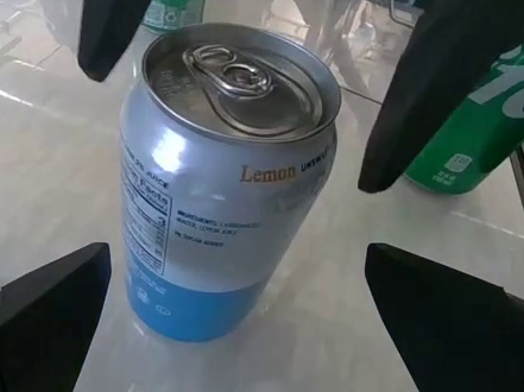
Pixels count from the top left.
How wide is the can at column 223, row 181, so I know how far to open the claw? -> 5.6 cm.
How far from the camera would you say the can at column 223, row 181 is? -> 9.3 cm.
